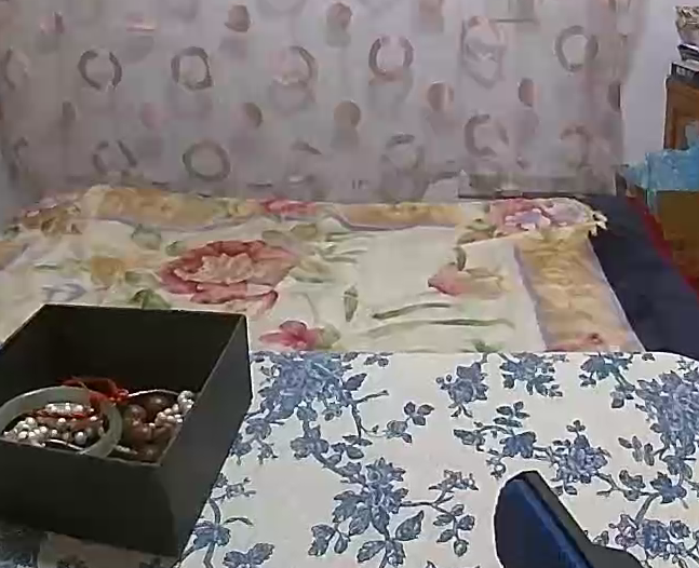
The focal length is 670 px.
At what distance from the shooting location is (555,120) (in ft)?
6.866

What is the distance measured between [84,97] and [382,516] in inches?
85.23

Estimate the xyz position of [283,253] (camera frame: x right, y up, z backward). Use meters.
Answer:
(-0.129, 0.060, -1.307)

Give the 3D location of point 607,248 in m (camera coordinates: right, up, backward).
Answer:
(0.519, 0.070, -1.262)

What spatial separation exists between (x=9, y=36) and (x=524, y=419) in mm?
2290

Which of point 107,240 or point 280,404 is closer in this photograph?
point 280,404

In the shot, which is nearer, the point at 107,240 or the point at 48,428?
the point at 48,428

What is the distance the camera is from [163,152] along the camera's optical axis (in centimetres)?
218.9

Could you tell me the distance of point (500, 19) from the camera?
78.21 inches

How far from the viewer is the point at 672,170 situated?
172.3 centimetres

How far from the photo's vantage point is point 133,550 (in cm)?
27.1

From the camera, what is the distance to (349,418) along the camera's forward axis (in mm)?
363

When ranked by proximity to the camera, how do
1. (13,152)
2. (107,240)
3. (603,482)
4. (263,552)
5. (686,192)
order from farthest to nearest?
(13,152)
(686,192)
(107,240)
(603,482)
(263,552)

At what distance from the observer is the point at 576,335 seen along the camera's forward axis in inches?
38.72

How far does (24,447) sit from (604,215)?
138.1cm

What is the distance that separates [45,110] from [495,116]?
1547 millimetres

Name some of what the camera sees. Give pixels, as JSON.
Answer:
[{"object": "bangle", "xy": [15, 409]}]

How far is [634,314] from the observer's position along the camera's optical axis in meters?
1.050
